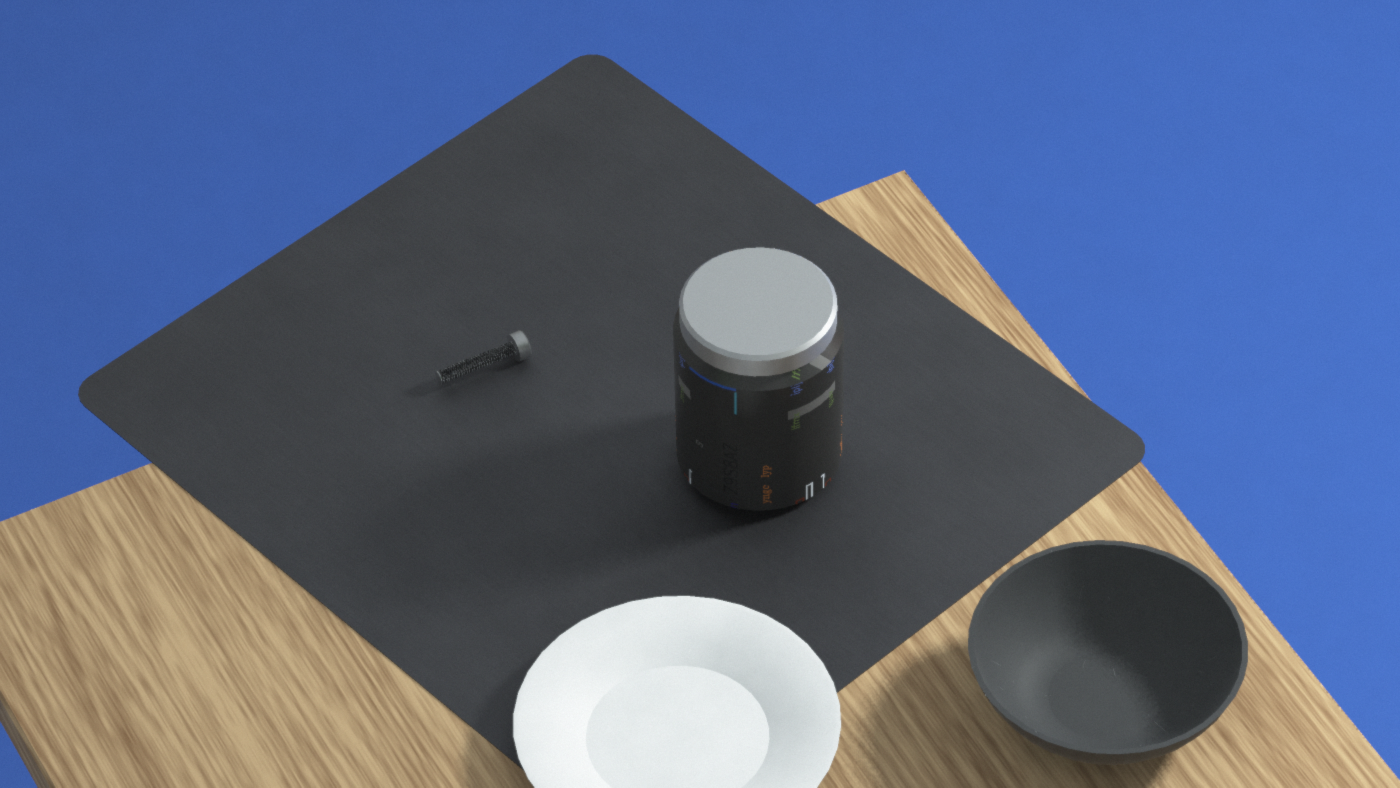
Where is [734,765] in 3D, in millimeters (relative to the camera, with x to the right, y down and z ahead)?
(17, 181, 2386)

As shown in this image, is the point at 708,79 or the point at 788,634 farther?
the point at 708,79

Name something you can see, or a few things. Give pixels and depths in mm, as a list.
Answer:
- plate (677, 701): 2415 mm
- jar (758, 379): 2432 mm

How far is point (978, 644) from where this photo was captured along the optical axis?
2394 millimetres

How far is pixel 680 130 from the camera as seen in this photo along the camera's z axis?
8.851 feet

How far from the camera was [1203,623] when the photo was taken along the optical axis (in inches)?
95.16

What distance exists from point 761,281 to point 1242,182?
3.725 feet

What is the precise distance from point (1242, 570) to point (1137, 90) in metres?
0.469

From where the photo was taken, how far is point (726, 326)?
2.435 m

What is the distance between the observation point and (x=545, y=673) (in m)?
2.414

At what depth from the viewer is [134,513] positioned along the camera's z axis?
2.511 metres

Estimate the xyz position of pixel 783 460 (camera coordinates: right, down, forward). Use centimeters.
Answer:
(4.2, 3.3, 247.2)

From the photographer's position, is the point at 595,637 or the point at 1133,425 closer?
the point at 595,637

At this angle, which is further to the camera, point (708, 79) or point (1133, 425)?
point (708, 79)

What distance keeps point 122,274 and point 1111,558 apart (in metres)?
1.227

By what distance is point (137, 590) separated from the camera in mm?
2476

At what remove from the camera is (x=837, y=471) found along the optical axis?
2.523 metres

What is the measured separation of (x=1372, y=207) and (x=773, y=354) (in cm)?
118.1
